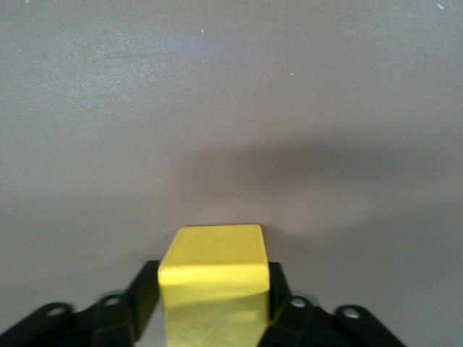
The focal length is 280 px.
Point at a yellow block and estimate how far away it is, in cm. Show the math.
Pixel: (214, 278)
Edges: (161, 288), (269, 284)
Apparent span = √((269 − 161)² + (288 − 284)²) = 108 px
Actual span ≈ 4.7 cm
Distance = focal length × actual span ÷ apparent span = 280 × 4.7 ÷ 108 = 12.2 cm
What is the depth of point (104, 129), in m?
0.158
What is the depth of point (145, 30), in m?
0.147
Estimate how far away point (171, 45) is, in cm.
14.8
